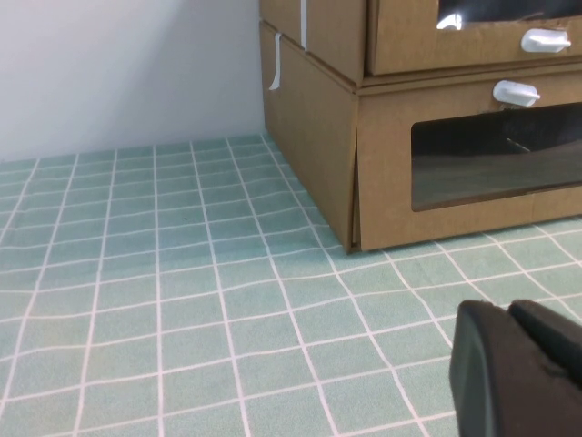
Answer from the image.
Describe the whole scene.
A green tiled surface with pale grid lines stretches back to a plain, pale wall. On the right stands a brown cabinet-like unit with dark panels and white handles. A dark, rounded object, probably part of the gripper, pokes in at the lower right corner.
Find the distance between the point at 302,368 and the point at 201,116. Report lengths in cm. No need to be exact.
approximately 51 centimetres
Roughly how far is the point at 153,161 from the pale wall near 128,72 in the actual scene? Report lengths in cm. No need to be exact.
approximately 13 centimetres
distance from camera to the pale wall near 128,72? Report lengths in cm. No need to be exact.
approximately 75 centimetres
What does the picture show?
It shows a brown cabinet-like unit with white handles standing on a green tiled surface in front of a pale wall.
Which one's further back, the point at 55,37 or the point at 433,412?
the point at 55,37
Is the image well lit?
Yes, the scene is evenly and clearly lit.
